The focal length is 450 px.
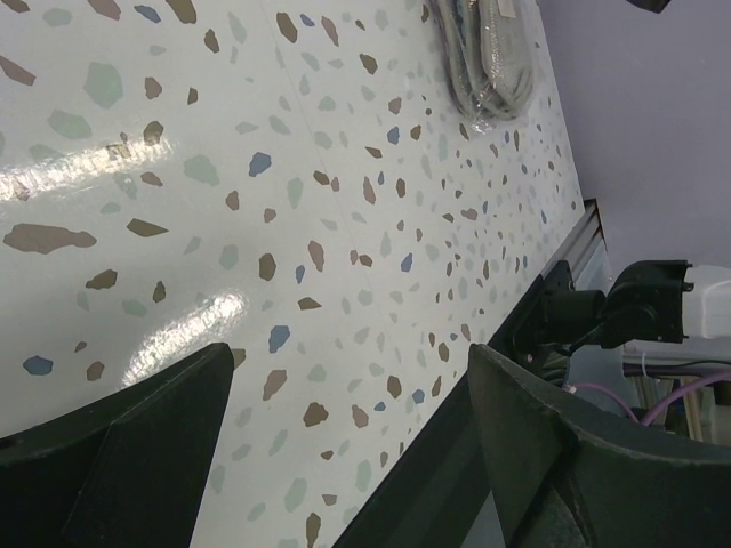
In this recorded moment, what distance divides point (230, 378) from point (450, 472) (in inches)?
11.28

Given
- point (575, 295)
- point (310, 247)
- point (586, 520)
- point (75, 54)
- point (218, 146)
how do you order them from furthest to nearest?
point (575, 295) → point (310, 247) → point (218, 146) → point (75, 54) → point (586, 520)

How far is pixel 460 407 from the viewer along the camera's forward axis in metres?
0.397

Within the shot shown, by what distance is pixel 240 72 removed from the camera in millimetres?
254

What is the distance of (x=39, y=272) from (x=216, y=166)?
0.099m

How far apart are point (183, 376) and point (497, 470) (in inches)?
3.28

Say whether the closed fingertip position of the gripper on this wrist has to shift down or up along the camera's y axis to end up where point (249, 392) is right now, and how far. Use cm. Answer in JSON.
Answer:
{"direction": "down", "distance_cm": 3.9}

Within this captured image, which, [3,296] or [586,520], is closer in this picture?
[586,520]

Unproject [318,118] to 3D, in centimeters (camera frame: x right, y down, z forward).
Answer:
(-3.7, -10.7, 29.7)

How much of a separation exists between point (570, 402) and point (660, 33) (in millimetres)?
687

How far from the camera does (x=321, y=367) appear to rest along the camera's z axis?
0.285 meters

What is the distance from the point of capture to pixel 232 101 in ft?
0.820

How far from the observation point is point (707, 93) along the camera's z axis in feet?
1.911

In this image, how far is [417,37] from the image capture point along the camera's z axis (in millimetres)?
390

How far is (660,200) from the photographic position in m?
0.670

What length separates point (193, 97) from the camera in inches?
9.15

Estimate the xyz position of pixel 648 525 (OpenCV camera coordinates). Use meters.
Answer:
(0.035, 0.032, 0.056)

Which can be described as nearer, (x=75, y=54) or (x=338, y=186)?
(x=75, y=54)

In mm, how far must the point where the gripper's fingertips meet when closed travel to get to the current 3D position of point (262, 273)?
125

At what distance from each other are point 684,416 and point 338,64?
1.440 m

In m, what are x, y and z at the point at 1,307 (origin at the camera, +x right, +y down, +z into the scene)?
(-0.143, 0.012, 0.170)

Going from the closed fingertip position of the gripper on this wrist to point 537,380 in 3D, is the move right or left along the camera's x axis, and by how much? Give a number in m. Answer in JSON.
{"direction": "right", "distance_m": 0.048}

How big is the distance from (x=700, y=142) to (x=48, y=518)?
77.5cm

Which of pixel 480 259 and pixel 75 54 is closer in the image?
pixel 75 54

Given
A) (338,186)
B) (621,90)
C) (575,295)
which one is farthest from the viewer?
(621,90)

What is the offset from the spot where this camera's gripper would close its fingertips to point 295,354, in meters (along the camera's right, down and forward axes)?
(-0.039, 0.022, 0.123)

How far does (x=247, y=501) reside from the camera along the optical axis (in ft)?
0.788
